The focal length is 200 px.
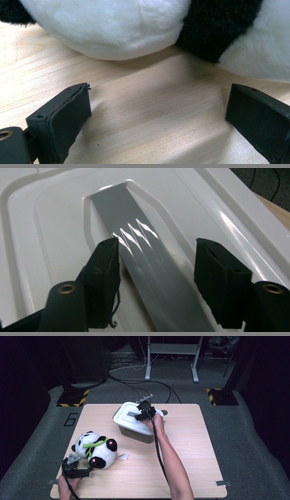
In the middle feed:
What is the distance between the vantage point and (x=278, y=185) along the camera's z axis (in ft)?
3.696

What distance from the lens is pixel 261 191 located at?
43.56 inches

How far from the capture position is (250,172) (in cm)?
116.2

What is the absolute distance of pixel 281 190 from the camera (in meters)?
1.111
